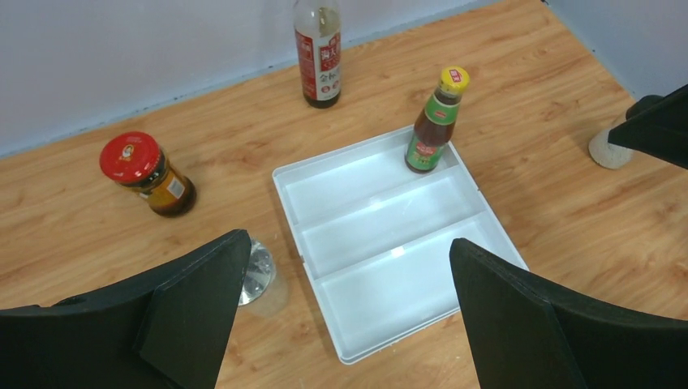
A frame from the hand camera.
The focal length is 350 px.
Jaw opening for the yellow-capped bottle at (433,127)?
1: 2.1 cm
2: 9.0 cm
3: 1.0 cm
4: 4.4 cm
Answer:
4
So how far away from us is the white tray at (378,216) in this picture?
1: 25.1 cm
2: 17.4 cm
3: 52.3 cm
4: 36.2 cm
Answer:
3
